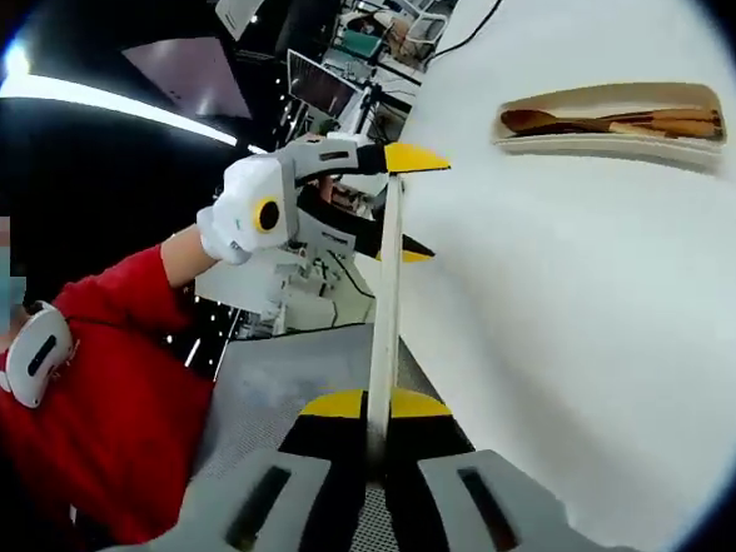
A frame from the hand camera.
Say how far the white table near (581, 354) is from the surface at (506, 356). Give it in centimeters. Just about 7.0 cm.
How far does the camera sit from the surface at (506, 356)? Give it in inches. Estimated at 7.3 in.
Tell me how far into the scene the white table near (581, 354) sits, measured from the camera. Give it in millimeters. Roughly 123 mm from the viewpoint.
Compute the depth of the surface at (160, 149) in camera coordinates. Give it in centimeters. I'd estimate 208.7 cm.
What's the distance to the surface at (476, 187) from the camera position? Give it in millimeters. About 279 mm.
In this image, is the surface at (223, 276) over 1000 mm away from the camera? yep
